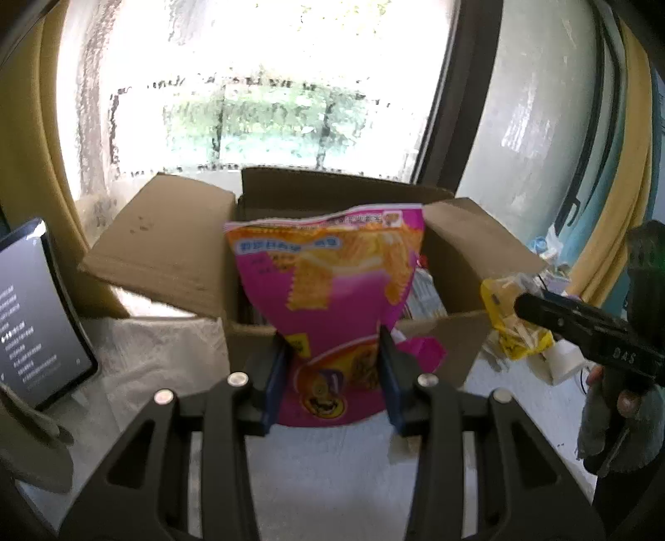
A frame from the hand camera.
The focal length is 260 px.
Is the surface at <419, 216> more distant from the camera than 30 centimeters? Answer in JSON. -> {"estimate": false}
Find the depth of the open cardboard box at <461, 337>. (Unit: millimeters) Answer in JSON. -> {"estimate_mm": 214}
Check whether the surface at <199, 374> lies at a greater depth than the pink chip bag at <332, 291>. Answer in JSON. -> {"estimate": true}
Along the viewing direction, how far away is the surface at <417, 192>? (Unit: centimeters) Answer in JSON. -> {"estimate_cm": 29.9}
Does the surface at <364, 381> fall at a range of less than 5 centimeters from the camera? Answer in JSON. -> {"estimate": false}
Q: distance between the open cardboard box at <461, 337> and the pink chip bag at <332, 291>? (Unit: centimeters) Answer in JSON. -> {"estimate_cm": 17.8}
